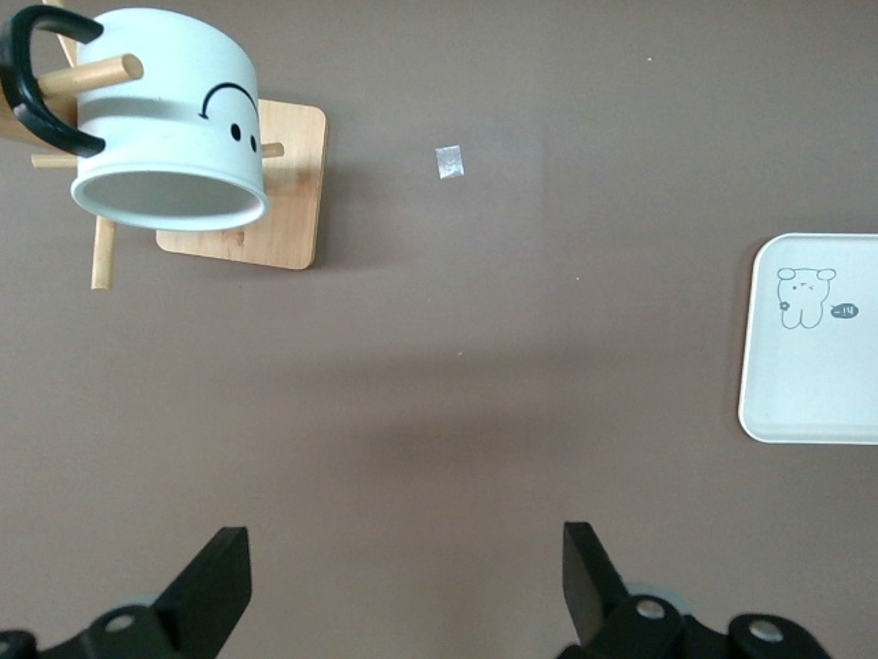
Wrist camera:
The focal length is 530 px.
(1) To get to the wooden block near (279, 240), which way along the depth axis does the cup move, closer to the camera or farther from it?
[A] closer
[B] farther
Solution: [B]
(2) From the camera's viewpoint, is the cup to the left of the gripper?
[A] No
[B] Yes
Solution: [B]
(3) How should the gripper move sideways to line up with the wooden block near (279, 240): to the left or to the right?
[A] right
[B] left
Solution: [B]
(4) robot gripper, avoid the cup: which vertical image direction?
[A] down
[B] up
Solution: [A]
